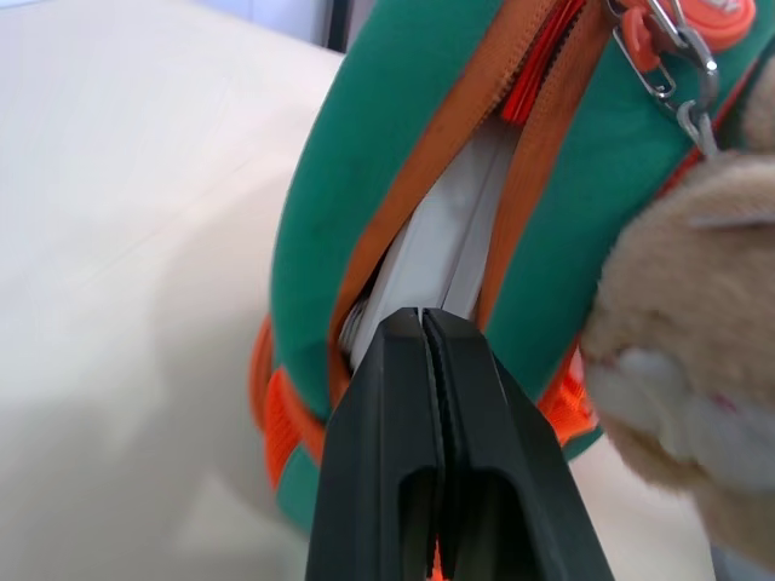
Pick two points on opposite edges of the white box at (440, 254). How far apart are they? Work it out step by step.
Actual size: about 2.1 cm
Edges: (401, 231), (481, 278)
Size in pixels = sqrt((481 - 401)^2 + (278 - 231)^2) = 93 px
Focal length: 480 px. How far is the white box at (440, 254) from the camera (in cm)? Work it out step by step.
Depth = focal length * actual size / size in pixels = 480 * 2.1 / 93 = 10.8 cm
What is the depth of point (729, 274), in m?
0.08
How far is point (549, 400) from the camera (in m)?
0.11
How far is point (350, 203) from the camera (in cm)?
9.5
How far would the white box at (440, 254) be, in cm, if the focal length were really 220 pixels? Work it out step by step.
Depth = focal length * actual size / size in pixels = 220 * 2.1 / 93 = 5.0 cm
